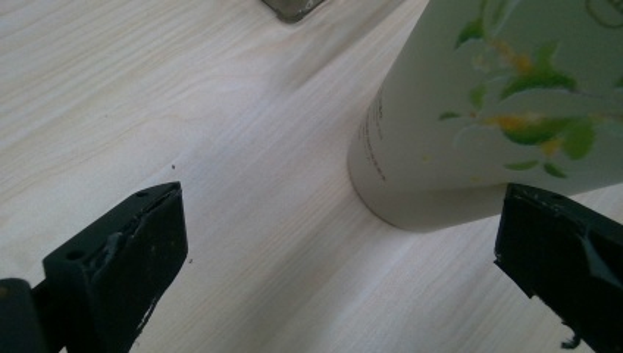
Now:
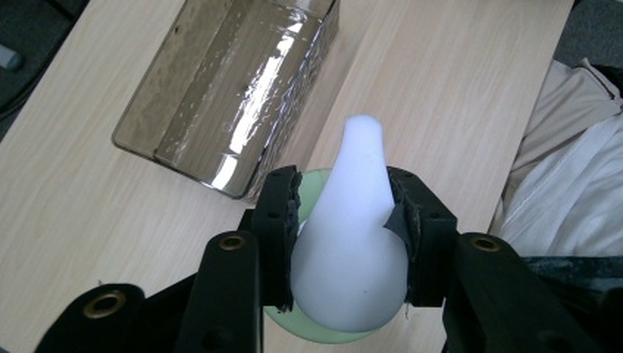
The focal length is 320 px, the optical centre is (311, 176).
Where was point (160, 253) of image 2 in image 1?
[78, 27]
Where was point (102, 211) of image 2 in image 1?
out of view
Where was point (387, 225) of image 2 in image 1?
moved
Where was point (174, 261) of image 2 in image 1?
[96, 48]
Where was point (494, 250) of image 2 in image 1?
on the gripper
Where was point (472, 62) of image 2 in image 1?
out of view
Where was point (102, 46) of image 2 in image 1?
out of view
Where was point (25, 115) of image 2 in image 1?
out of view
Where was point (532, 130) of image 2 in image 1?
out of view
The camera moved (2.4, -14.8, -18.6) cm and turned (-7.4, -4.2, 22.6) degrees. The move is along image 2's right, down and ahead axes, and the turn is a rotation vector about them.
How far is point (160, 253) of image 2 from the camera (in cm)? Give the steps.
Same point in image 1: (78, 27)
Lens distortion: small
With the camera's turn undone = (78, 27) rotated by (7.4, 4.2, -22.6) degrees = (55, 84)
Disparity in y = 84 - 253 = -169 px
Pixels from centre = 84 - 176 = -92 px
Depth = (focal length * move down - pixels from centre * move ahead) / disparity = (320 * (-14.8) - (-92) * (-18.6)) / (-169) = (-4736 - 1711.2) / (-169) = -6447.2 / (-169) = 38.1 cm
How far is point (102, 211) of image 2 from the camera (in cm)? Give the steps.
Same point in image 1: out of view, so can't triangulate
Estimated depth ≈ 39.3 cm
